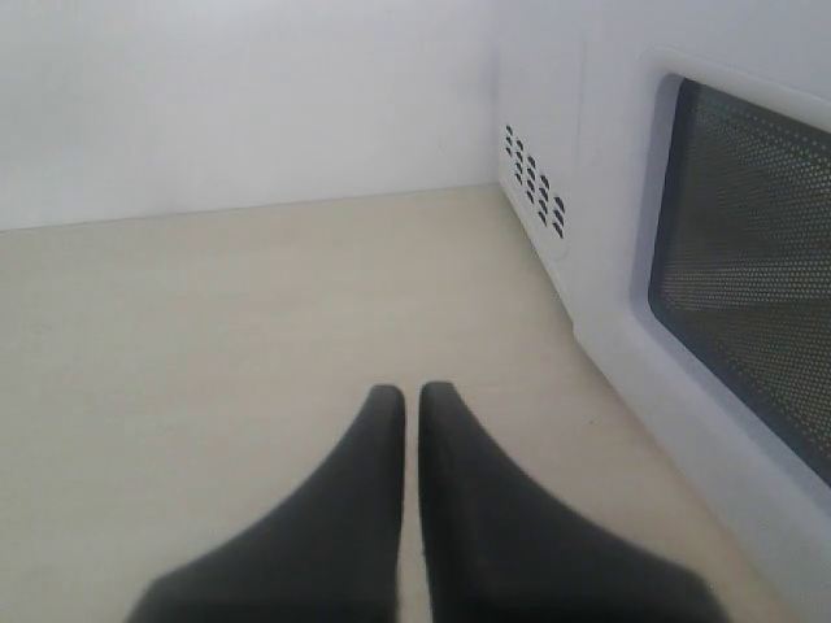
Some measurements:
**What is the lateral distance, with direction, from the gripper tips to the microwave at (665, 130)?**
4.6 inches right, approximately.

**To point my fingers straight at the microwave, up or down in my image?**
Nudge it up.

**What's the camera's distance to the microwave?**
The camera is 11.9 inches from the microwave.

